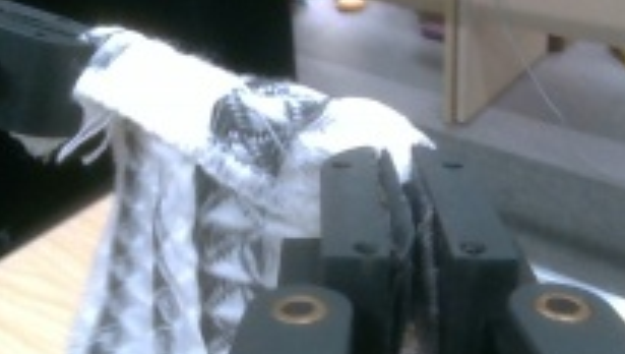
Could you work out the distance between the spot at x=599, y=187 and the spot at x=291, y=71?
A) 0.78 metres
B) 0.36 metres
A)
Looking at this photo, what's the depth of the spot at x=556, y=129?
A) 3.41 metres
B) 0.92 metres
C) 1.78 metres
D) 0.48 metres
C)
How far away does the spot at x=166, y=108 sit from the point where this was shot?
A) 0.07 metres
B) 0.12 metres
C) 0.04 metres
B)
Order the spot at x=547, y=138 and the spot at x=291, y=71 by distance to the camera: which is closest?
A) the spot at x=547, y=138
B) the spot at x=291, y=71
B)
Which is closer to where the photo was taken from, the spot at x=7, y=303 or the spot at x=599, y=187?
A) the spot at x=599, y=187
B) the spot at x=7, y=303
B)
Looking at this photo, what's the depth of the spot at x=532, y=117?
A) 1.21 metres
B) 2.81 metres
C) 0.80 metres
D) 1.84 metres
D)
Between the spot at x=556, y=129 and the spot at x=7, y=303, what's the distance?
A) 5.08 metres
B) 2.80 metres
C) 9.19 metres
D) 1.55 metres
D)
